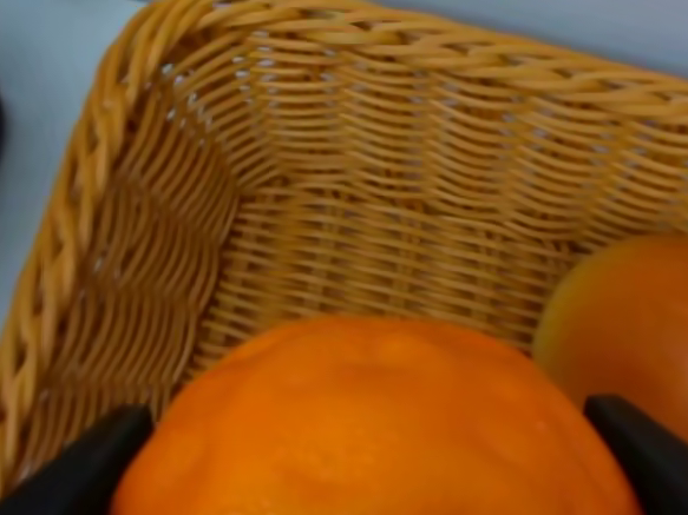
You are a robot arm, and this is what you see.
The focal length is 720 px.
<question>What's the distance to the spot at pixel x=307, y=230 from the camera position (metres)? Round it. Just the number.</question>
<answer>0.24</answer>
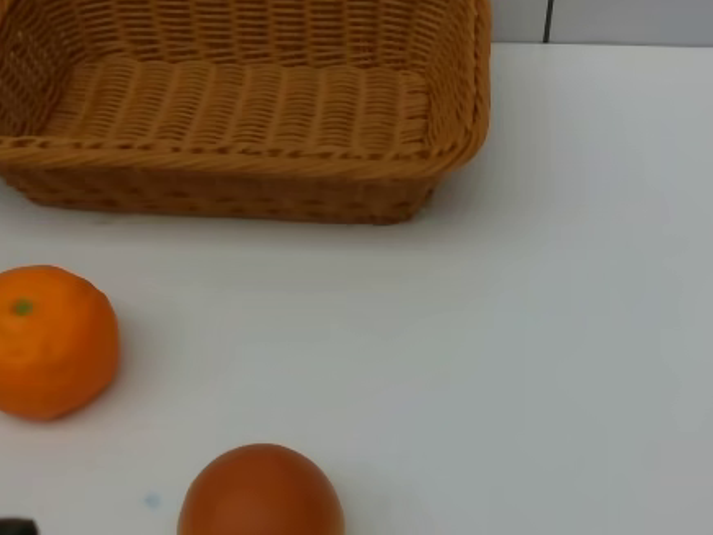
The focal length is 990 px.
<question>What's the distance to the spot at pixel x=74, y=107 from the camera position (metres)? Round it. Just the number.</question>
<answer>0.62</answer>
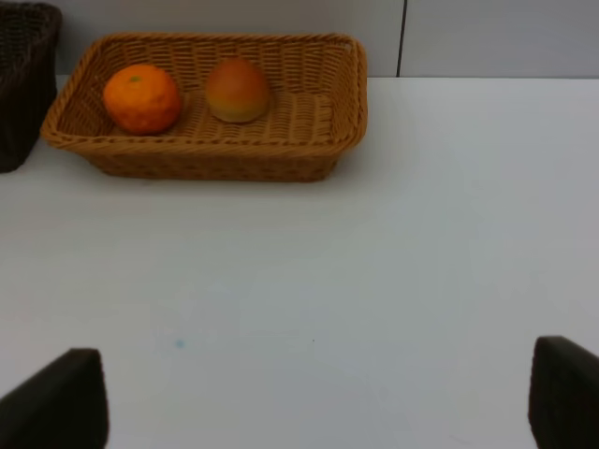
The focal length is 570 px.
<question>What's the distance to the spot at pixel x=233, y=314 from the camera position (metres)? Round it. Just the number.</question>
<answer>0.45</answer>
